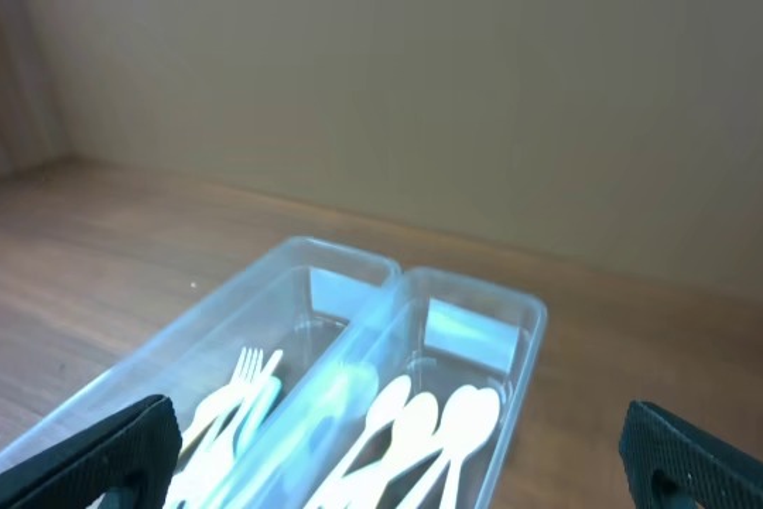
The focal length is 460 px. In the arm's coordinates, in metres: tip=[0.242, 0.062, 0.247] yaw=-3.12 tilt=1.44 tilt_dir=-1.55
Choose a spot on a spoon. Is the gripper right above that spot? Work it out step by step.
Spoon: at (390, 402)
Spot straight below the gripper: below the picture
Offset right in the picture ≈ -0.002 m
Offset up in the picture ≈ 0.211 m
Picture right, in the arm's axes = (cos(yaw), sin(yaw)) = (cos(-3.12), sin(-3.12)) = (-1.000, -0.022)
Picture up, in the arm's axes = (-sin(yaw), cos(yaw)) = (0.022, -1.000)
Move = offset right × picture right + offset up × picture up = -0.002 × (-1.000, -0.022) + 0.211 × (0.022, -1.000) = (0.007, -0.211) m
Goal = tip + move = (0.242, 0.062) + (0.007, -0.211) = (0.249, -0.149) m
Distance to move = √(0.007² + (-0.211)²) = 0.211 m
Lined up (within 0.02 m)? 0.211 ≥ 0.02, so no
